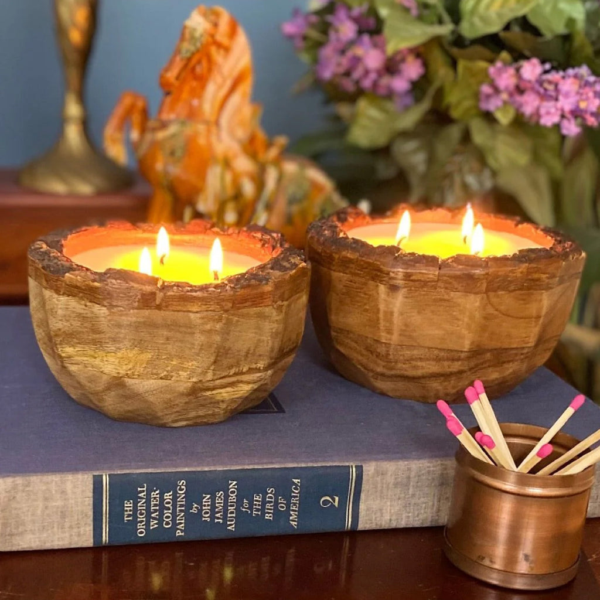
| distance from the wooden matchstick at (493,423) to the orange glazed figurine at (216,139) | 46.8 centimetres |
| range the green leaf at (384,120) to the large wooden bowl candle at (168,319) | 53.2 centimetres |
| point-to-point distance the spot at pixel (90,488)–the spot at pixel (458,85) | 55.9 centimetres |
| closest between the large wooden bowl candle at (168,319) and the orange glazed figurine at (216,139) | The large wooden bowl candle |
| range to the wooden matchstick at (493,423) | 74.8 centimetres |
